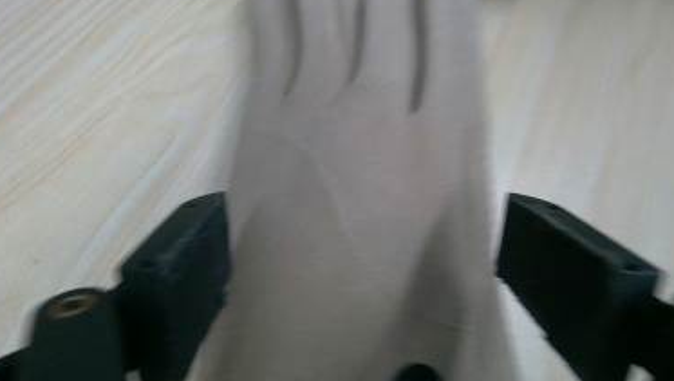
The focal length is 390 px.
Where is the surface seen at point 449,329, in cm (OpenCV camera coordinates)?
(3.4, 4.2, 11.8)

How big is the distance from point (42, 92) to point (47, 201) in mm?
47

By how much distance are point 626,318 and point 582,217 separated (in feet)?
0.347

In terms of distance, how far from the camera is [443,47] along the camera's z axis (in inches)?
7.11

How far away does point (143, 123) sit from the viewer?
0.148 m

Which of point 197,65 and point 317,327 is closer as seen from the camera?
point 317,327

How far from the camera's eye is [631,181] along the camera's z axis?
0.167 meters

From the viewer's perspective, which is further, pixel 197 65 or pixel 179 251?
pixel 197 65

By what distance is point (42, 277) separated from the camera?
123mm

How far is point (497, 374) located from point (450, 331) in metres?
0.018

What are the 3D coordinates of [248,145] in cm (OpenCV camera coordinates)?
(-3.4, -1.7, 14.9)

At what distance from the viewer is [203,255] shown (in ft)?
0.253

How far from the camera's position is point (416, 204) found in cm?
14.3

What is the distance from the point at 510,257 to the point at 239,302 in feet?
0.245

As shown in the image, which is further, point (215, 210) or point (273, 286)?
point (273, 286)

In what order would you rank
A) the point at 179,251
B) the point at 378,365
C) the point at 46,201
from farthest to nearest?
the point at 46,201
the point at 378,365
the point at 179,251

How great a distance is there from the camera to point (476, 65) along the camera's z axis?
18.1 cm

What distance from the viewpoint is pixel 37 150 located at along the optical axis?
139mm

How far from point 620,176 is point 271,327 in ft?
0.515

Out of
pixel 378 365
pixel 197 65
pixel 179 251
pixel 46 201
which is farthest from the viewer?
pixel 197 65

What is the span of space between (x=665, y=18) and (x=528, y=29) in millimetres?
82

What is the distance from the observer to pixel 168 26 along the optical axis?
0.168 m

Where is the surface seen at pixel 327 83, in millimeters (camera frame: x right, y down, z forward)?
(-4, -45, 166)
